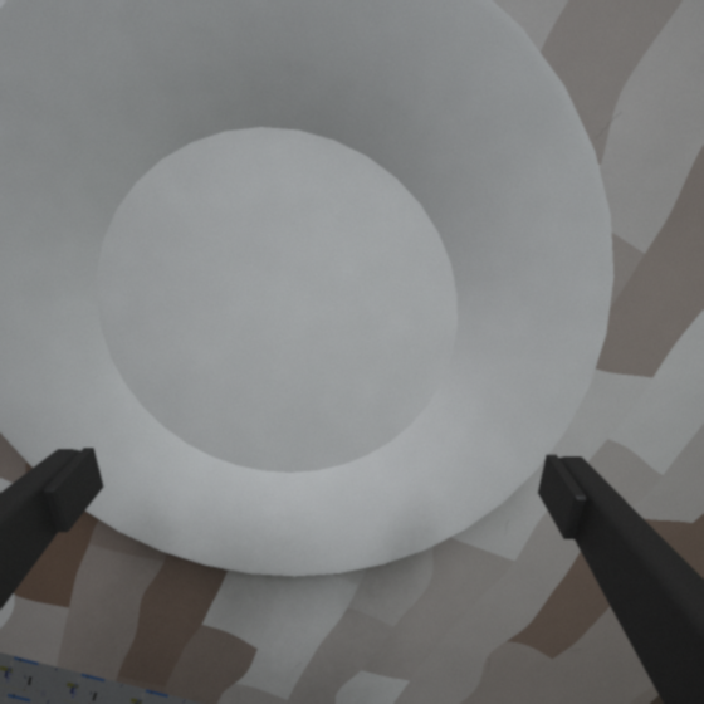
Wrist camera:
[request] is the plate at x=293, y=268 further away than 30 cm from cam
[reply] No.
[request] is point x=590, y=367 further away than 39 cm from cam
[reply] No.
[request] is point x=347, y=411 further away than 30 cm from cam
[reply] No.
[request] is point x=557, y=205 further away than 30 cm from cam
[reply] No.
